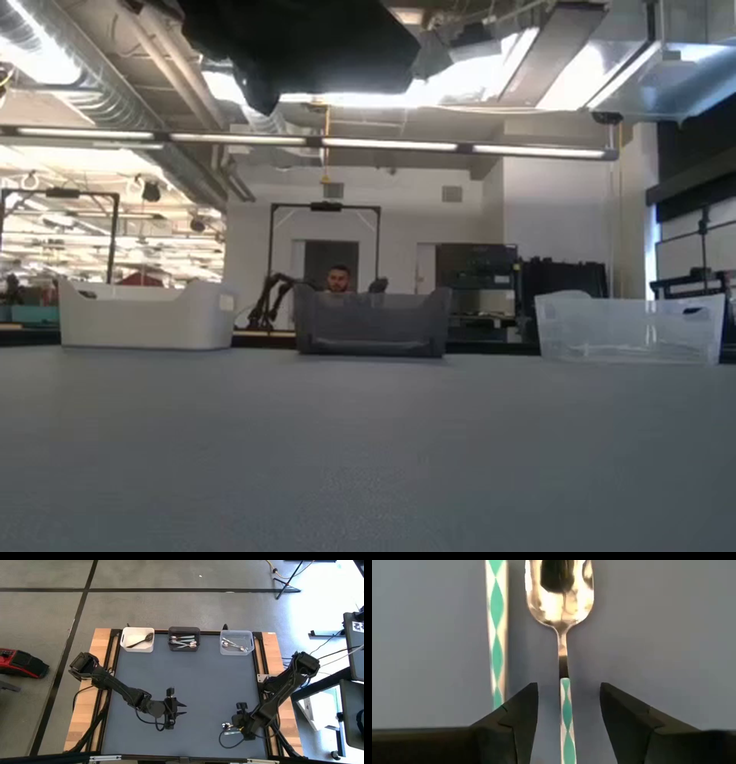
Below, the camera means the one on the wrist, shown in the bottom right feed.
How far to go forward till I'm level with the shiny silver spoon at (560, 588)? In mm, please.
16mm along the approach axis.
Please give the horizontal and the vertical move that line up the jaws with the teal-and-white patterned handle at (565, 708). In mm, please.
Just 3mm left and 10mm down.
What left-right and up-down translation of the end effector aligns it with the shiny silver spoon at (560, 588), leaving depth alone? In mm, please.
Roughly 7mm left and 58mm up.
